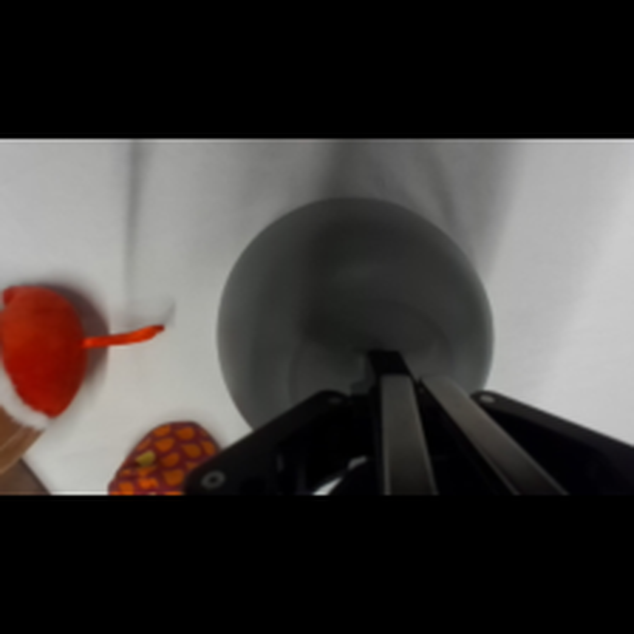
Input: Between the spot at (x=394, y=397) and the bowl at pixel (x=341, y=290), which is nearer the lens?
Output: The spot at (x=394, y=397)
Input: From where this photo was taken, how far away is the spot at (x=397, y=253) (centimetres)? Round it.
Output: 17 cm
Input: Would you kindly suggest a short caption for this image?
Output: Gripper over a grey bowl
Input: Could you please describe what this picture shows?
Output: A dark gripper reaches over a round grey bowl on a white cloth, with a red object with a thin tail-like strip and an orange-and-maroon patterned object to the left.
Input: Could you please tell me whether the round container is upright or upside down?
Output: It is upright, with its open side facing the camera.
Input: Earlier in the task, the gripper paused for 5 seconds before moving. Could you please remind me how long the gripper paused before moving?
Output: It paused for 5 seconds.
Input: please estimate depth for the spot at (x=530, y=298)
I need it in centimetres. Round it.
Output: 23 cm
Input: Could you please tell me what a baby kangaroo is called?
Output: A joey
